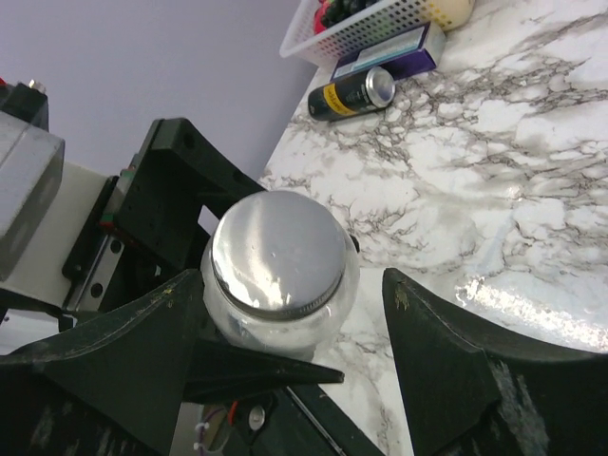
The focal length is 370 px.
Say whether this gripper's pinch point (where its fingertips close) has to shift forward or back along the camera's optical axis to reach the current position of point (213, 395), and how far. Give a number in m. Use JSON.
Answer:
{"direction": "forward", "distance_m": 0.044}

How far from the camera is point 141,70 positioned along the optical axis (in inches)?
25.03

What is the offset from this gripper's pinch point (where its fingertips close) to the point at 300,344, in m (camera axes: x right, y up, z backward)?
(0.004, -0.027, -0.004)

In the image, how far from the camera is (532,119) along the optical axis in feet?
1.208

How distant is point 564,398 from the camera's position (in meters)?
0.049

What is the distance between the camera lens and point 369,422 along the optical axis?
14.36 inches

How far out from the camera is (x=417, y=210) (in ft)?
1.404

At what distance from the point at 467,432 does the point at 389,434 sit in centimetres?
31.5

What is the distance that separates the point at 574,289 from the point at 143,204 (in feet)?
1.012

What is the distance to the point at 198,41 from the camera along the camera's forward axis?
0.671 m

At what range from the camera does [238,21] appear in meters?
0.699

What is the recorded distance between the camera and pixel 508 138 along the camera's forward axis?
0.379 metres

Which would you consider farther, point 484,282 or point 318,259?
point 484,282

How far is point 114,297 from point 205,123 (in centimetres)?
60.8

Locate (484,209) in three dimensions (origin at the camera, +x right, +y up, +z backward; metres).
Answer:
(0.176, 0.020, -0.367)

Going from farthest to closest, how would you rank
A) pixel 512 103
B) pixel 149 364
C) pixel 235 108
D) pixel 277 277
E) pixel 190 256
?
pixel 235 108
pixel 512 103
pixel 190 256
pixel 277 277
pixel 149 364

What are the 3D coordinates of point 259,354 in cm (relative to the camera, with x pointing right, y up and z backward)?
(-2.1, -5.6, -16.8)

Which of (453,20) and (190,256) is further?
(453,20)

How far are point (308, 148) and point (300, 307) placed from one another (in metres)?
0.557

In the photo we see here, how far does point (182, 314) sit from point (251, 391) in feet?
0.305

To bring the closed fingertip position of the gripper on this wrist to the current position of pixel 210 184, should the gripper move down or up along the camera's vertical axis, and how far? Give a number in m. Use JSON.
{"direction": "up", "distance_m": 0.042}

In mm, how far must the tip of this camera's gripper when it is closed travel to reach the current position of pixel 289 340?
25

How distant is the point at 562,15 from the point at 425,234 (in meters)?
0.273

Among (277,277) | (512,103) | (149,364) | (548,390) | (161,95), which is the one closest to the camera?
(548,390)

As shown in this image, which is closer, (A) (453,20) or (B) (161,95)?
(A) (453,20)

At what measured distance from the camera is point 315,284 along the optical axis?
13.9cm

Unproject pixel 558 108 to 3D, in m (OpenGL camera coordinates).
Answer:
(0.241, 0.116, -0.353)
